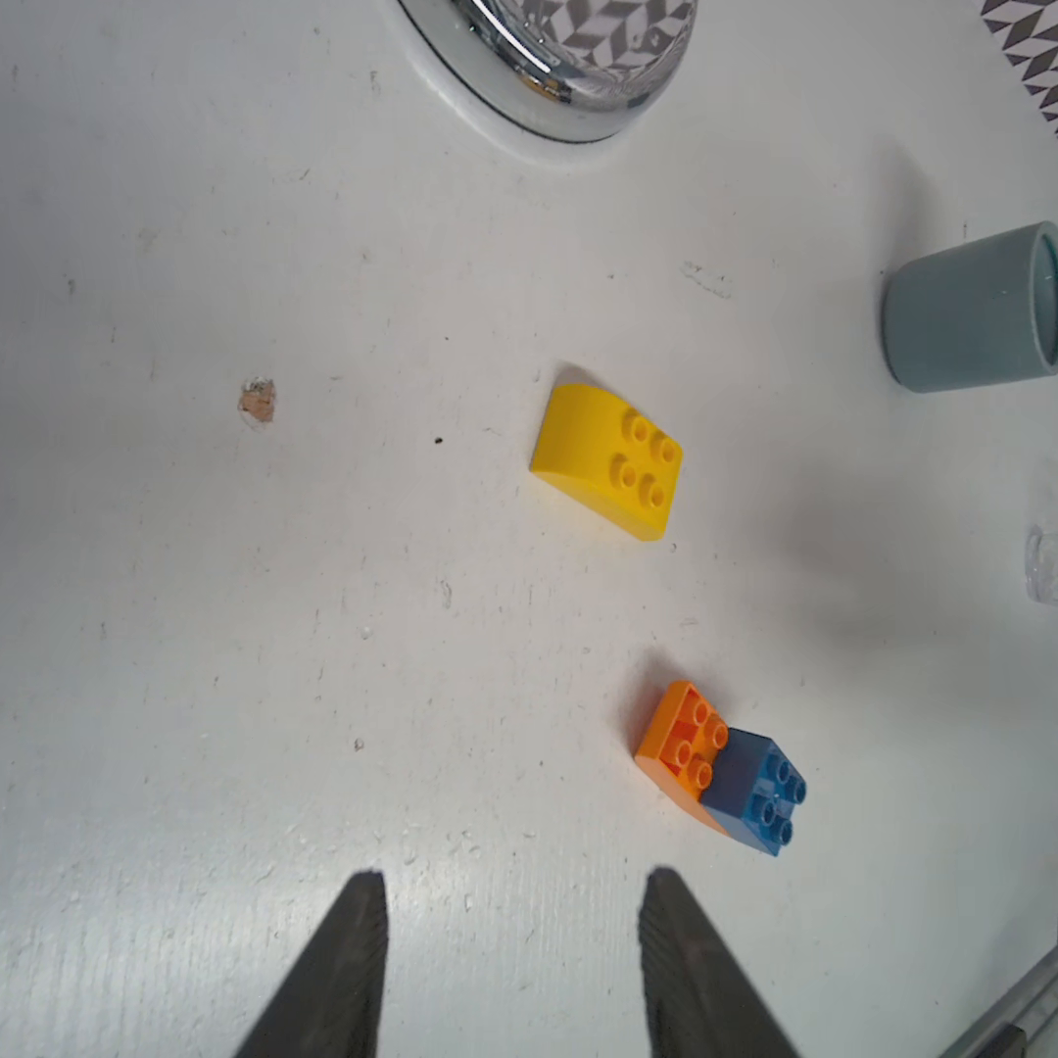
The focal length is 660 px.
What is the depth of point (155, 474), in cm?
16.2
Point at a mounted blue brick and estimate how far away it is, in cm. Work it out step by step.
Position in the image: (754, 794)
Edge pixels: (713, 774), (795, 806)
Size in the image = √((795 - 713)² + (806 - 774)²) = 88 px
Real size ≈ 3.5 cm
Depth = focal length × real size / size in the image = 660 × 3.5 / 88 = 26.2 cm
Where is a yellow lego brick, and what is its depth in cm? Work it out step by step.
Position in the image: (604, 459)
Edge pixels: (544, 416), (672, 495)
Size in the image = √((672 - 544)² + (495 - 416)²) = 150 px
Real size ≈ 5.7 cm
Depth = focal length × real size / size in the image = 660 × 5.7 / 150 = 25.1 cm
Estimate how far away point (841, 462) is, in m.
0.37
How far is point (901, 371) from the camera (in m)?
0.40
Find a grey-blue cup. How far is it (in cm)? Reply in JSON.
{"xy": [977, 305], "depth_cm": 35.7}
